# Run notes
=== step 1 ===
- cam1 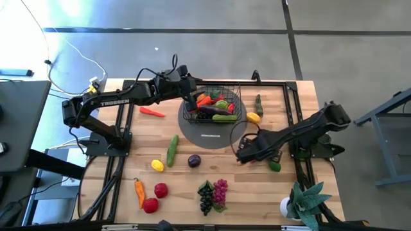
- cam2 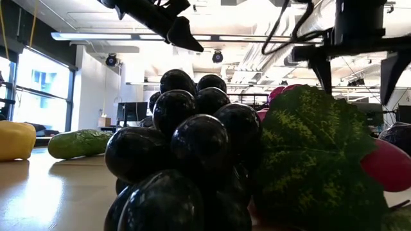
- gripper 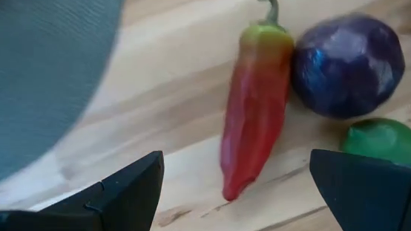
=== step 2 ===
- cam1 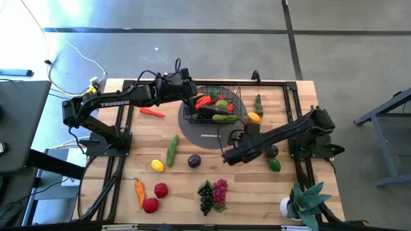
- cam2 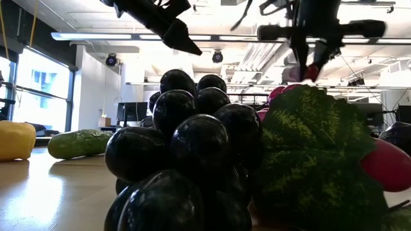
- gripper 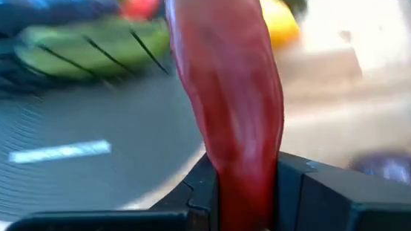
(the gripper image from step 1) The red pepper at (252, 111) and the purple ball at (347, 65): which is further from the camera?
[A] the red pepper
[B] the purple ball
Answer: A
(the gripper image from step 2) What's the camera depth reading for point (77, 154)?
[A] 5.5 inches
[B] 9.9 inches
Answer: B
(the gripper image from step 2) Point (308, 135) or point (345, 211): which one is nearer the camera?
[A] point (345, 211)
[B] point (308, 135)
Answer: A
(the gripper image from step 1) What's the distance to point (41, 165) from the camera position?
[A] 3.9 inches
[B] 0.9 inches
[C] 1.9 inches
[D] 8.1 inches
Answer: D
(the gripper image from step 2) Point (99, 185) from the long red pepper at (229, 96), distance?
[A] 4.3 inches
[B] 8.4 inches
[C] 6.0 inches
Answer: B
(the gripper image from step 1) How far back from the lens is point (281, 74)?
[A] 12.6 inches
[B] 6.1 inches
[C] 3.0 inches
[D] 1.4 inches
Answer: B
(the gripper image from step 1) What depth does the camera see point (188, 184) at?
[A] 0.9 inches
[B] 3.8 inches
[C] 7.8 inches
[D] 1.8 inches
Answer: C
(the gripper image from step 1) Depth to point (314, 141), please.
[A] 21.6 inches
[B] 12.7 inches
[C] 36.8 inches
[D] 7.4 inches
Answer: D
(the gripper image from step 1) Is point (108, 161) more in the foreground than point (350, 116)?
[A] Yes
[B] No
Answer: B
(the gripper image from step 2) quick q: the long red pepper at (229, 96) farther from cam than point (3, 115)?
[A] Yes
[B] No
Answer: B
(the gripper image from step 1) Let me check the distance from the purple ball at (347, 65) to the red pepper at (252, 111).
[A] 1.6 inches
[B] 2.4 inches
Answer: B
